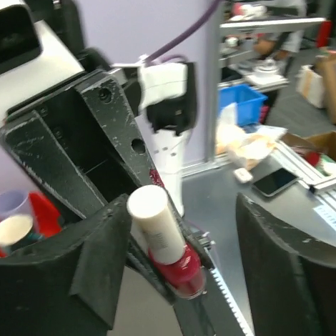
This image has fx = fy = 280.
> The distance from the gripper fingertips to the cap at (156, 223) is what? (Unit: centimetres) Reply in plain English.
The gap from the gripper tips to the cap at (156, 223) is around 4.5 centimetres.
